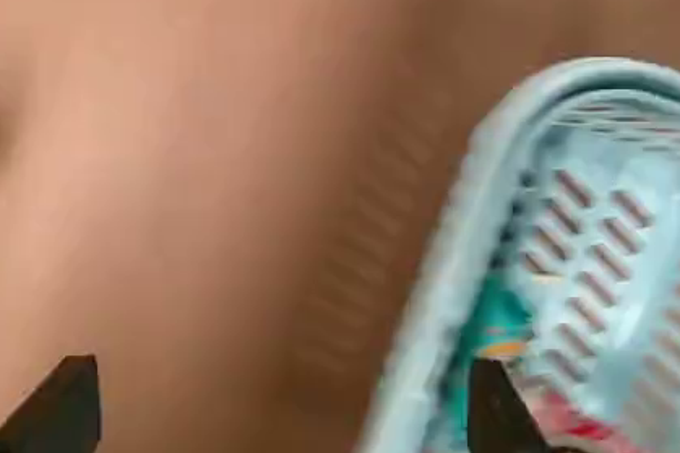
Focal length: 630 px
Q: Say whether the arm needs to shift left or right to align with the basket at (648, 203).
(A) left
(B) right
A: (B)
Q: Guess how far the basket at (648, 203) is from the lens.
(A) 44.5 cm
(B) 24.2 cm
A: (A)
